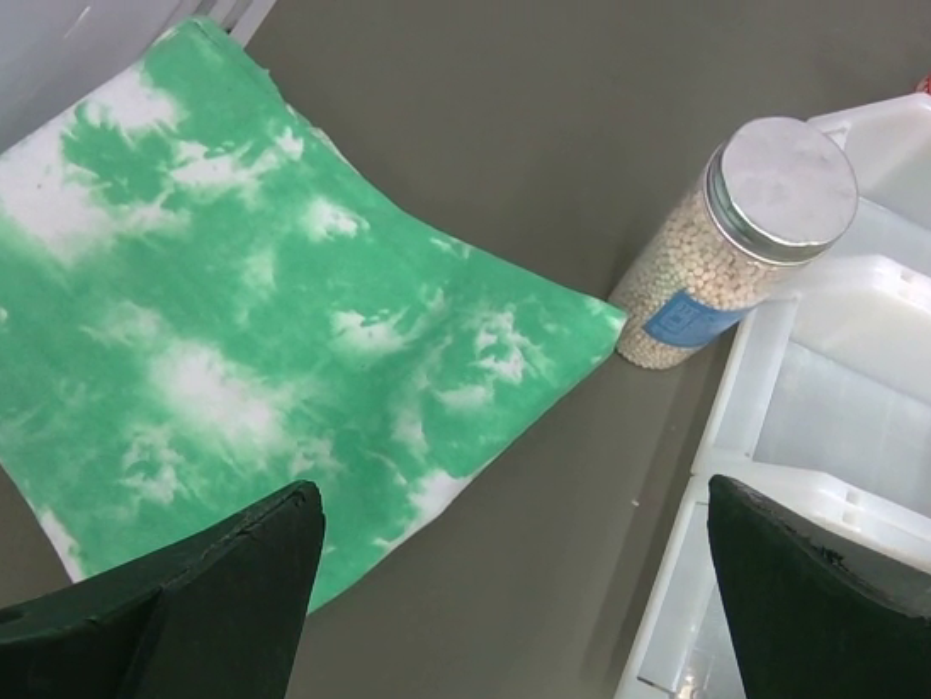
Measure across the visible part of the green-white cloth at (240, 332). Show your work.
Actual size ≈ 26.3 cm
Endpoints: (47, 125), (421, 525)
Apparent size = √((421 − 47)² + (525 − 125)²) = 548 px
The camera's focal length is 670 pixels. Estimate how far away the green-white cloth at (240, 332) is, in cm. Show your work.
Depth = focal length × actual size ÷ apparent size = 670 × 26.3 ÷ 548 = 32.2 cm
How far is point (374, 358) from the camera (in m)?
0.334
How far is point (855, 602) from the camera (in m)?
0.084
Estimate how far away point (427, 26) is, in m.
0.418
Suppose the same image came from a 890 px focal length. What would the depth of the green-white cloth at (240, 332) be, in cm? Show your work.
Depth = focal length × actual size ÷ apparent size = 890 × 26.3 ÷ 548 = 42.7 cm
